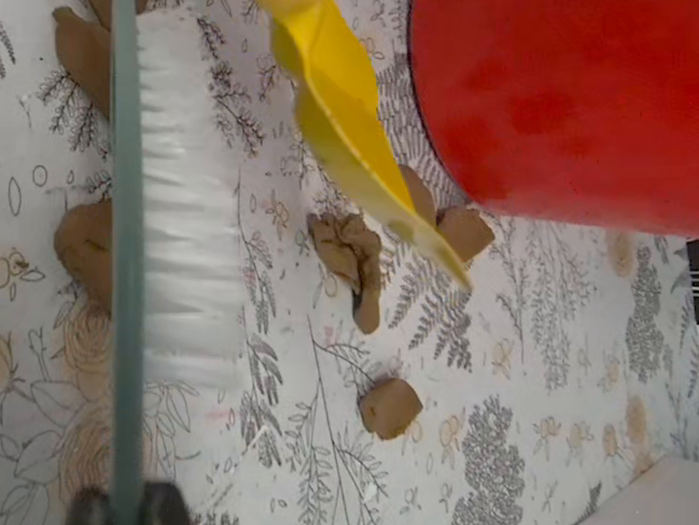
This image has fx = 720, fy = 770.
Prompt: Give me the depth of pixel (535, 143). Report lengths in centimetres. Tell me briefly.
Response: Its depth is about 35.8 cm.

Prompt: From this vantage point, how far off is pixel (484, 484)? Report lengths in centimetres. Tell me briefly.
Response: I'd estimate 43.8 cm.

Prompt: Length of the straight line joining pixel (334, 201) and pixel (425, 193)? Report lengths in centimetres. Tell me briefly.
Response: About 6.3 cm apart.

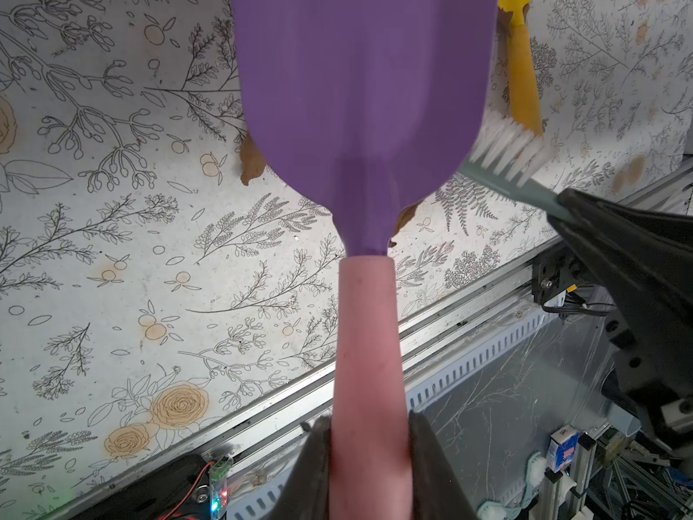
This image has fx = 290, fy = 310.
Prompt: Give me the depth of pixel (618, 162). Report lengths in centimetres. Tell me briefly.
Response: Its depth is about 37.7 cm.

Prompt: From this vantage point, how far off is pixel (691, 112)? Report lengths in centimetres. Tell me briefly.
Response: I'd estimate 41.5 cm.

Prompt: Length of the straight line joining pixel (114, 269) and pixel (691, 112)? Report lengths in centimetres. Tell me briefly.
Response: About 75.0 cm apart.

